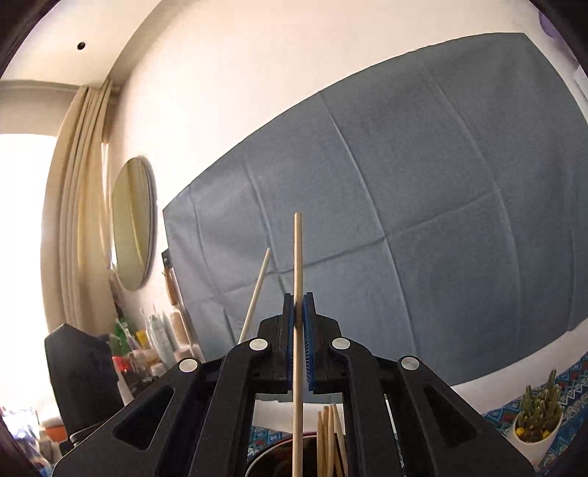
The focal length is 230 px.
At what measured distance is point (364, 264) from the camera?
34.7 centimetres

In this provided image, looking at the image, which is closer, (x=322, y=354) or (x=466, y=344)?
(x=322, y=354)

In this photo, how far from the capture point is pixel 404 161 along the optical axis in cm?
30.6

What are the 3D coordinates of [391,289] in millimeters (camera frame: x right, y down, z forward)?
(155, 71, 326)

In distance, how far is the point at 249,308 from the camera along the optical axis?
18.57 inches

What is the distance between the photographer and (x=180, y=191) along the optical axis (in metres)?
0.585

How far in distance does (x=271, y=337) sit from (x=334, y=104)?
40.5 centimetres

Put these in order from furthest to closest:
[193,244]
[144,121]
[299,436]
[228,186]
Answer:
[144,121] > [193,244] > [228,186] > [299,436]

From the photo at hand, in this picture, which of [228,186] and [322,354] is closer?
[322,354]

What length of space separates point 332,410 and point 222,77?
746mm

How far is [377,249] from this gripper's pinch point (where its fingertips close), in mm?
246

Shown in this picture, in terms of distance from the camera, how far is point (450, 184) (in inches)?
10.74

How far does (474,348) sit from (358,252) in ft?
0.888

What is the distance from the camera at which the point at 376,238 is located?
0.336 metres

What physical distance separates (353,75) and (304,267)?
37.9cm

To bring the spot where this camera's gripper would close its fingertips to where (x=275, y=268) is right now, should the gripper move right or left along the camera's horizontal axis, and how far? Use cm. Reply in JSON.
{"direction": "left", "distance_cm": 3.6}

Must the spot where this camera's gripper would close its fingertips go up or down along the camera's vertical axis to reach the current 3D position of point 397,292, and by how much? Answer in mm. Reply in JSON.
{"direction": "down", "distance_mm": 40}

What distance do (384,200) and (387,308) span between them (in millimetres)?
170

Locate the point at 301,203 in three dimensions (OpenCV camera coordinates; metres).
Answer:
(0.014, -0.073, 0.399)

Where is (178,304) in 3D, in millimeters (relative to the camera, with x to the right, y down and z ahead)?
(-350, 185, 614)

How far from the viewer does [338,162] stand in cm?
35.9

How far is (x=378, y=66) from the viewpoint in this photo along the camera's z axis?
30.1 centimetres

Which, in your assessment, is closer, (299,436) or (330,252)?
(299,436)

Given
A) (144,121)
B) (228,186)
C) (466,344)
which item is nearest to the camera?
(466,344)

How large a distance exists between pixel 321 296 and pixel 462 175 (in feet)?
1.024

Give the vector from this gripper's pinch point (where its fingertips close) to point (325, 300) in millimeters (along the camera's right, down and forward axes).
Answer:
(56, 62, 254)

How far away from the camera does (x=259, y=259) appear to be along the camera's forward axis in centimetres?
45.0
